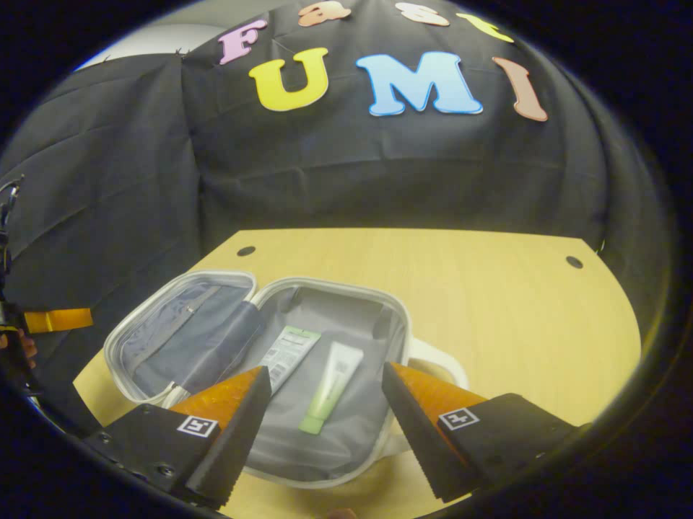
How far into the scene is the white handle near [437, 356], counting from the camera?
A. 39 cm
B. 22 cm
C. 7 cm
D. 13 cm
B. 22 cm
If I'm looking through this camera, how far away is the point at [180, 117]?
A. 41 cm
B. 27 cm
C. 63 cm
C. 63 cm
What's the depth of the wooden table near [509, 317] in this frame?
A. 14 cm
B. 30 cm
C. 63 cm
B. 30 cm
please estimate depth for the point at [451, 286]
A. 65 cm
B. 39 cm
B. 39 cm
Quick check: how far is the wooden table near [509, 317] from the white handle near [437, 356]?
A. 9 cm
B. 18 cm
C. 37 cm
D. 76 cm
B. 18 cm
